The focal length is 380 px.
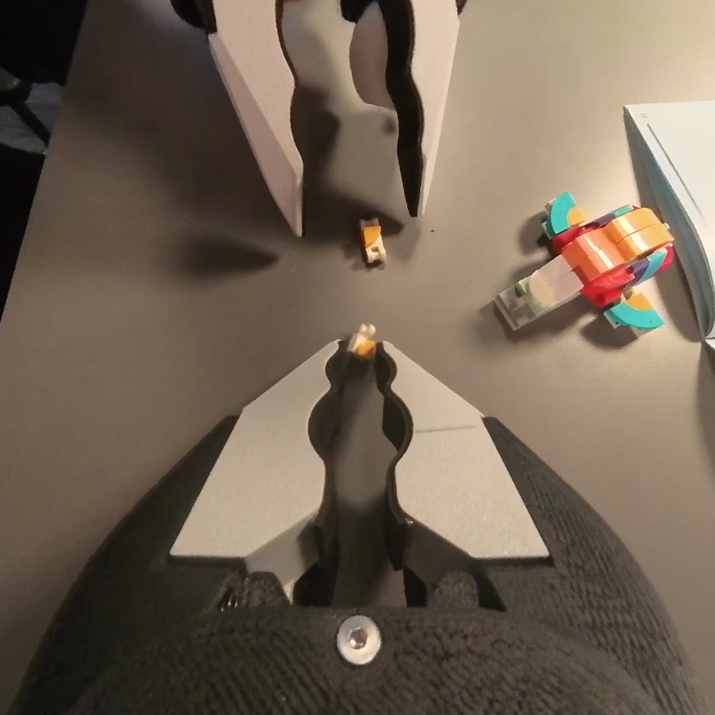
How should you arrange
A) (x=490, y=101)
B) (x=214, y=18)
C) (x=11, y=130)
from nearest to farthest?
1. (x=214, y=18)
2. (x=490, y=101)
3. (x=11, y=130)

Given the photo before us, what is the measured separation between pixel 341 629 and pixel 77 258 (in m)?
0.183

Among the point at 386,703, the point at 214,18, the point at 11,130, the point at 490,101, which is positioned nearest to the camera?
the point at 386,703

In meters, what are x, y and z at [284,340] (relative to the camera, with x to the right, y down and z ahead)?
(-0.030, -0.007, 0.158)

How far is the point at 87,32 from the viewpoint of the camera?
203 millimetres

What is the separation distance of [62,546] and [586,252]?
0.711ft

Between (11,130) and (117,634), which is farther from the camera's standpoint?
(11,130)

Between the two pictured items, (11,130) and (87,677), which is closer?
(87,677)

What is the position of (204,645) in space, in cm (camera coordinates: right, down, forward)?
(-2.0, 3.8, 4.8)

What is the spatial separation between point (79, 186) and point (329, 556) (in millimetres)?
193

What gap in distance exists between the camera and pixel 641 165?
189 mm

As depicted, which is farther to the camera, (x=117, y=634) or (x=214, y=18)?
(x=214, y=18)

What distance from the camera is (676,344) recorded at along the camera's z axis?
0.527ft

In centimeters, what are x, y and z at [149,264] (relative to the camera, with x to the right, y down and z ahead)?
(-8.9, -3.9, 16.6)

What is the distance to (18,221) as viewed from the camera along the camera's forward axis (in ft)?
0.604

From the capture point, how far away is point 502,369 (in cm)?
15.6

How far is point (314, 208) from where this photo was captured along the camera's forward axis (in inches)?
6.95

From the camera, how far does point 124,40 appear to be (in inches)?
7.98

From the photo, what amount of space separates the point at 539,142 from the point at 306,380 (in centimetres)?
17.3

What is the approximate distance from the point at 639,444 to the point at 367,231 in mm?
142

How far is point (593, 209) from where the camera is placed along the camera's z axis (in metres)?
0.180

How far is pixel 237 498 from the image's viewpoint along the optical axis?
74 mm
